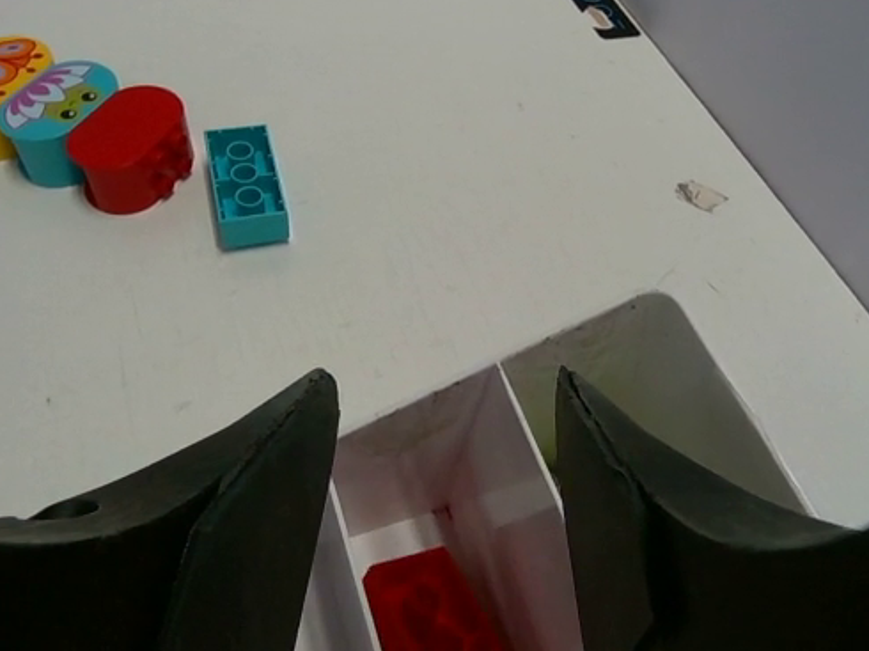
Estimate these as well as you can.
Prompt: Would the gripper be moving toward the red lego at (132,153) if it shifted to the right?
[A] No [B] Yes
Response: A

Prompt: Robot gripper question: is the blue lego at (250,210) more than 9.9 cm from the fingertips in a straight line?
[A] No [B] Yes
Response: B

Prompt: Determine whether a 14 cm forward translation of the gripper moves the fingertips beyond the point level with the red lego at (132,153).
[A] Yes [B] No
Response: B

